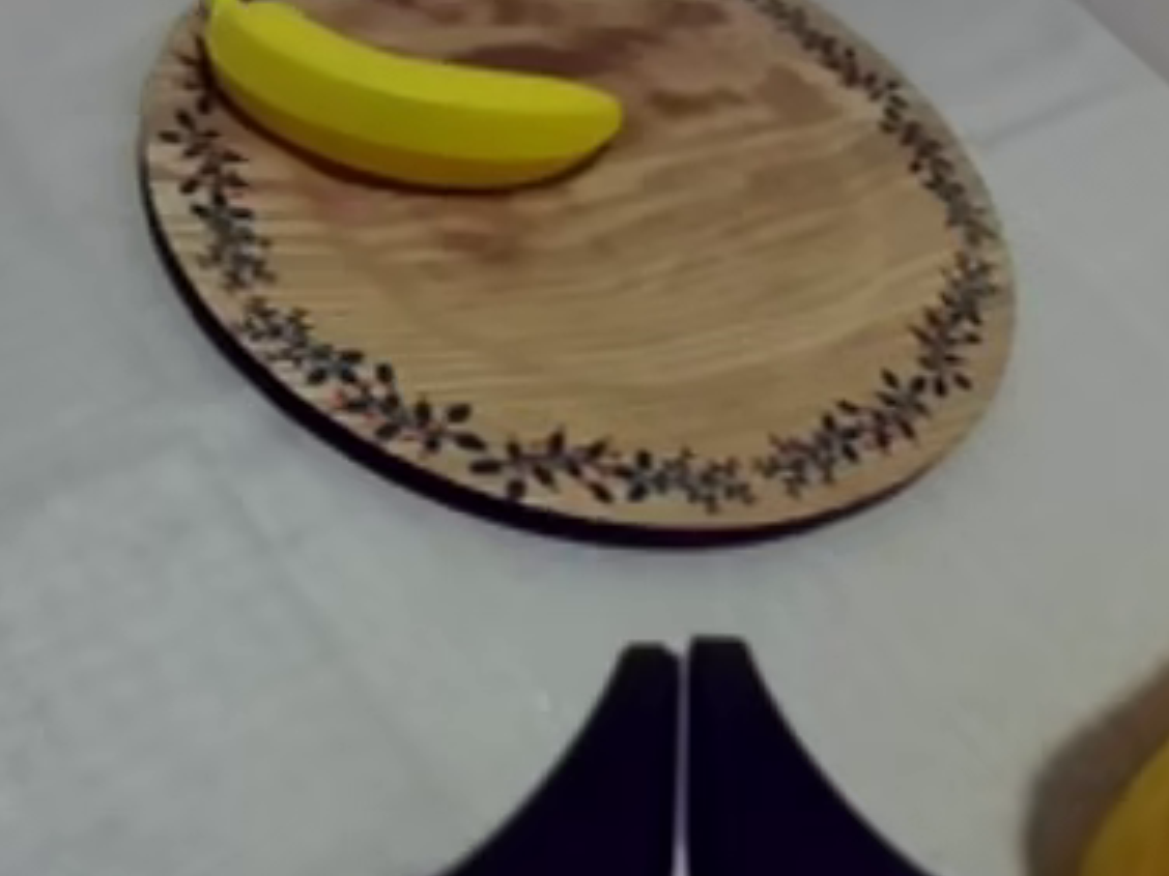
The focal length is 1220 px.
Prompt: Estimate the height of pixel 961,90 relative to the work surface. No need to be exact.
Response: 0 cm.

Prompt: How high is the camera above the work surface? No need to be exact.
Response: 26 cm.

